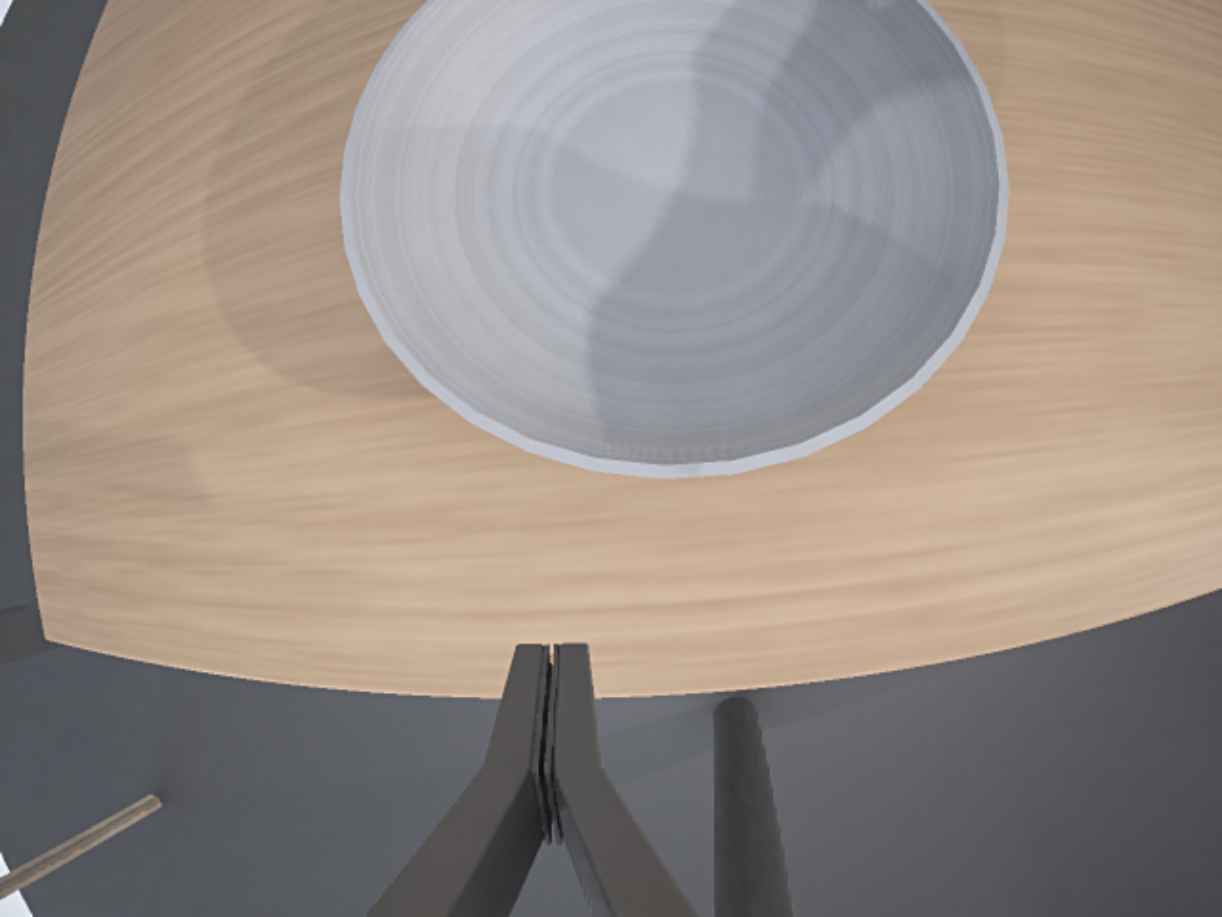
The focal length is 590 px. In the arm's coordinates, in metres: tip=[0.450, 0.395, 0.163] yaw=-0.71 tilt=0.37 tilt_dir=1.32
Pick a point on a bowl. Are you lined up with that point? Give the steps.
Bowl: pixel (674, 220)
Going straight down, the gripper lands at: (611, 598)
Offset right in the image ~ 0.025 m
Offset up in the image ~ 0.114 m
Image right, in the arm's axes = (cos(yaw), sin(yaw)) = (cos(-0.71), sin(-0.71)) = (0.758, -0.652)
Image up, in the arm's axes = (-sin(yaw), cos(yaw)) = (0.652, 0.758)
Move = offset right * image right + offset up * image up = 0.025 * (0.758, -0.652) + 0.114 * (0.652, 0.758) = (0.093, 0.070) m
Target = tip + move = (0.450, 0.395) + (0.093, 0.070) = (0.543, 0.465) m
Distance to move = sqrt(0.093**2 + 0.070**2) = 0.116 m
Lined up (within 0.02 m)? 0.116 >= 0.02, so no
